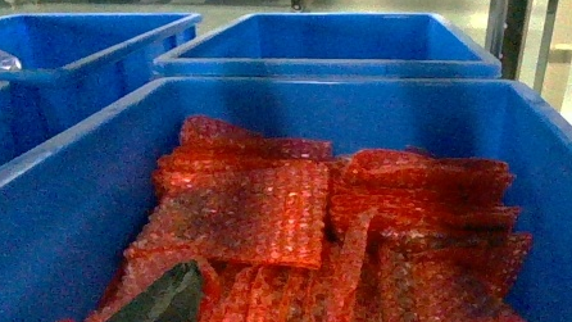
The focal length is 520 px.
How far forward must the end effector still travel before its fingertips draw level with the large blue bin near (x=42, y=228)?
Roughly 6.1 inches ahead of the tips.

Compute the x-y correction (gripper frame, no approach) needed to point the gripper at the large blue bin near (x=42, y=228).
It's 7.6 inches to the left and 4.5 inches down in the gripper's frame.

